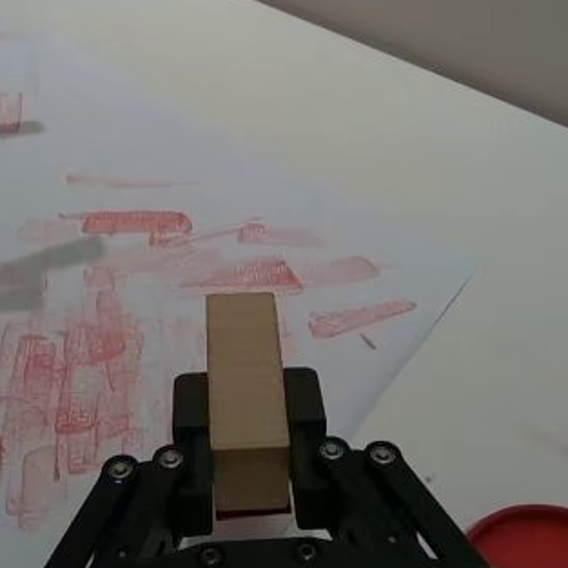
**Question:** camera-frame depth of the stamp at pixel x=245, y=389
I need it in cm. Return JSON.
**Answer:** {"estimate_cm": 15.8}

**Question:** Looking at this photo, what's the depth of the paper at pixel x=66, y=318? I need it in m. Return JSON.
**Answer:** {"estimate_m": 0.247}

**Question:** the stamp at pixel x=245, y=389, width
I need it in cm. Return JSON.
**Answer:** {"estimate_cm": 1.7}

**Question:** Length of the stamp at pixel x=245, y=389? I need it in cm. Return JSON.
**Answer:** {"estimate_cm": 5.0}

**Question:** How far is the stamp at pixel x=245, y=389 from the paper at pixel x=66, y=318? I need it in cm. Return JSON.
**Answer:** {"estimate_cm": 10.7}

